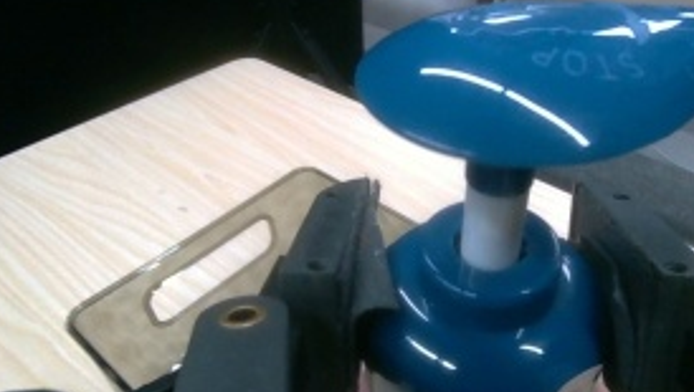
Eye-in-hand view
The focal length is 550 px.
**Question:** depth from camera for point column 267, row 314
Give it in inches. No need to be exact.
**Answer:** 3 in

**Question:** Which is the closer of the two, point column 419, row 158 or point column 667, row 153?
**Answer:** point column 419, row 158

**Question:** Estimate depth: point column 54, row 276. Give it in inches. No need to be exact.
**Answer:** 16 in

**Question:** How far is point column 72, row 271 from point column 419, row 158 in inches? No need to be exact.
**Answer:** 11 in

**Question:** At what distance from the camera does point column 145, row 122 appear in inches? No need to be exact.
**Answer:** 21 in

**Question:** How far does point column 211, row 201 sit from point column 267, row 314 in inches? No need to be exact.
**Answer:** 15 in

